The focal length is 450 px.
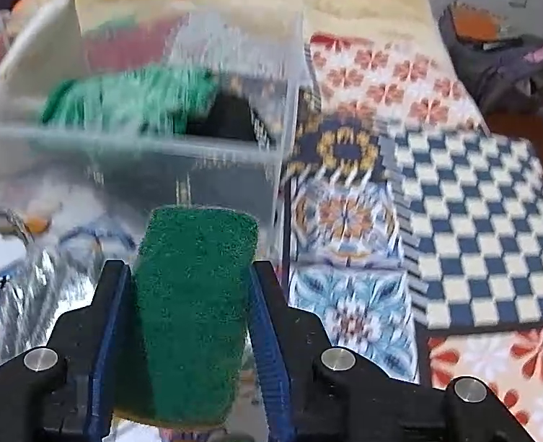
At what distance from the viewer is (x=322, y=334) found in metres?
0.09

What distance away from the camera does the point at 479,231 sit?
25.6cm

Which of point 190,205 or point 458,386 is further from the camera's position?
point 190,205

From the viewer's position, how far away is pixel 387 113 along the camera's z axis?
0.42m

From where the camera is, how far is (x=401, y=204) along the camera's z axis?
26.9 cm

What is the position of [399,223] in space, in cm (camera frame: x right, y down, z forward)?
(7.7, 0.3, 25.8)

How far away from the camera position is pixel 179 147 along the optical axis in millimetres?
183

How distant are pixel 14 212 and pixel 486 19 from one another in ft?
4.78

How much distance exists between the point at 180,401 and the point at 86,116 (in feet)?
0.58

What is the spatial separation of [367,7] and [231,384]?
0.61 m

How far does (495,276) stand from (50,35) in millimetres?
305

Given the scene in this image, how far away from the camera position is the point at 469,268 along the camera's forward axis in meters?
0.24

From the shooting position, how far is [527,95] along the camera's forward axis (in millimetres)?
1185

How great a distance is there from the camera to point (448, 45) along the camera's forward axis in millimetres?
1251

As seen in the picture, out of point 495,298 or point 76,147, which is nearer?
point 76,147

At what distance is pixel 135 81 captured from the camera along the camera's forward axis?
0.23 meters

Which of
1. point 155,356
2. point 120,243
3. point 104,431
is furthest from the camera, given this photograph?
point 120,243

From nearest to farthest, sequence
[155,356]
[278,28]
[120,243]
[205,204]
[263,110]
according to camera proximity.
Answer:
[155,356]
[205,204]
[120,243]
[263,110]
[278,28]

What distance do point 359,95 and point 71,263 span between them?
351mm

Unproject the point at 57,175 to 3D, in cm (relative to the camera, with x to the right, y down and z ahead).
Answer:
(-10.9, -2.2, 20.8)

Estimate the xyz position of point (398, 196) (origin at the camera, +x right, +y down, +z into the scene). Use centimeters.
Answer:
(8.0, -1.4, 27.3)

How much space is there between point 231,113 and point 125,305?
16.3 centimetres

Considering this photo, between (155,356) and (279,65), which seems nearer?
(155,356)
